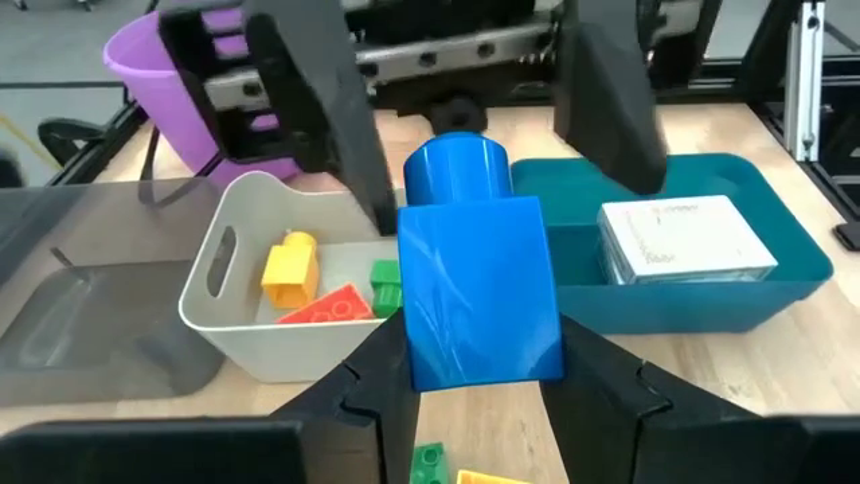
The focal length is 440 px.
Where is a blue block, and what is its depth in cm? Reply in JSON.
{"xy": [476, 268], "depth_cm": 8.9}
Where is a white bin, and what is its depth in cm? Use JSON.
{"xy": [288, 354], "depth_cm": 25.7}
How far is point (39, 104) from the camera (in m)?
2.36
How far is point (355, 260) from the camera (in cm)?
36.3
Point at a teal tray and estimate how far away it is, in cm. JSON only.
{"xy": [673, 307], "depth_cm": 27.6}
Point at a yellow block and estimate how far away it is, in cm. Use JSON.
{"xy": [290, 273], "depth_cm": 31.5}
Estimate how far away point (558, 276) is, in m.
0.35
